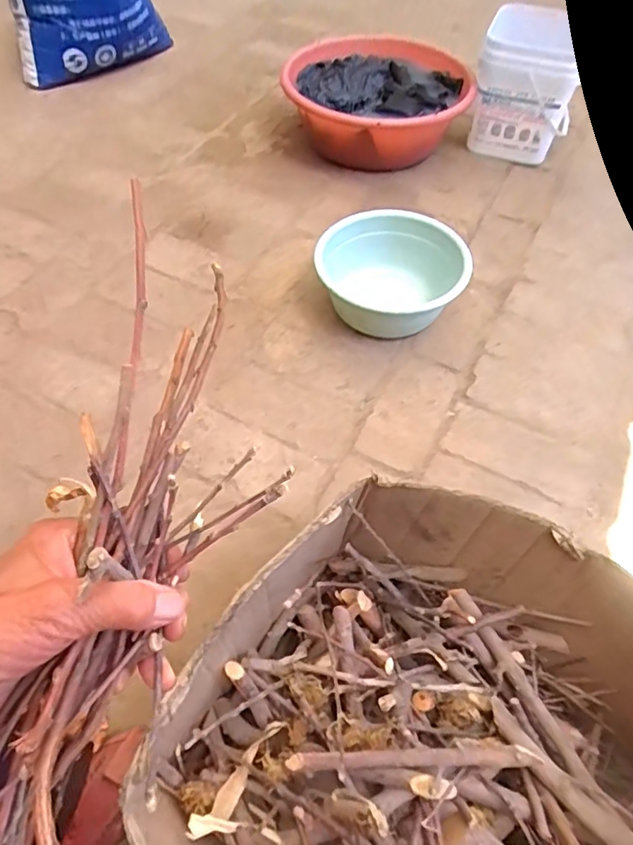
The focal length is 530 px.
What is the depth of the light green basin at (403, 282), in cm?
97.9
